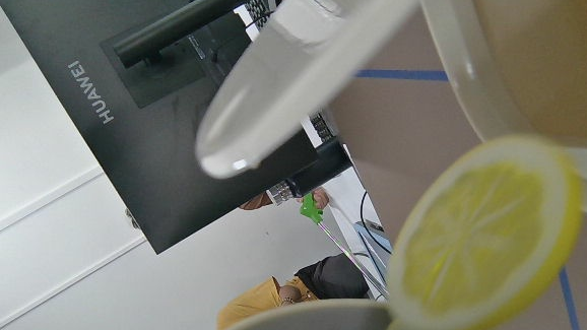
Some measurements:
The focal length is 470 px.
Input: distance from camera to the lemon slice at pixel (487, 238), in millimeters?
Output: 129 mm
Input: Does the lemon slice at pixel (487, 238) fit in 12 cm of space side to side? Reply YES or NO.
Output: YES
